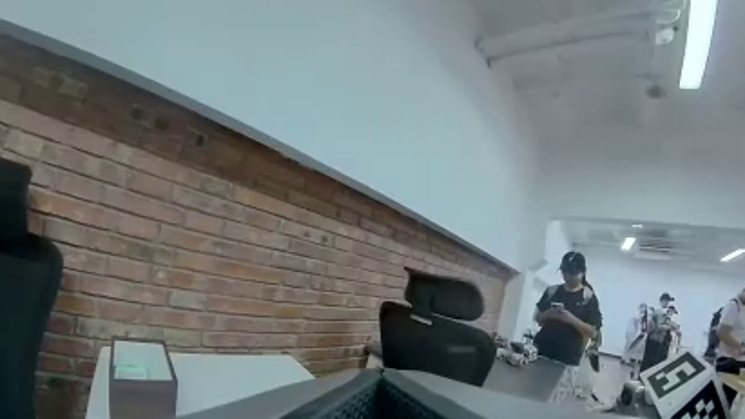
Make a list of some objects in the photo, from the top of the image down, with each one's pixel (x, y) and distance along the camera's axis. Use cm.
black cap: [573, 263]; 167.8 cm
black office chair: [428, 332]; 94.2 cm

